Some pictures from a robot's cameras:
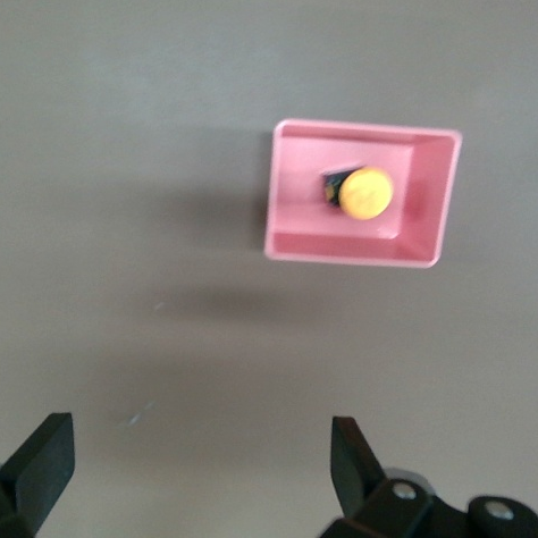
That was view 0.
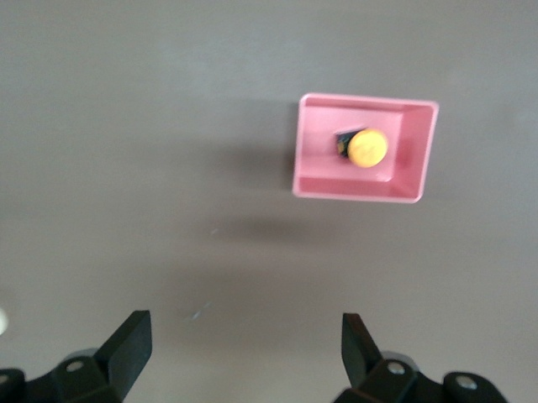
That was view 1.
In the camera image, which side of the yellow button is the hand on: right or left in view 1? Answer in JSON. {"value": "left"}
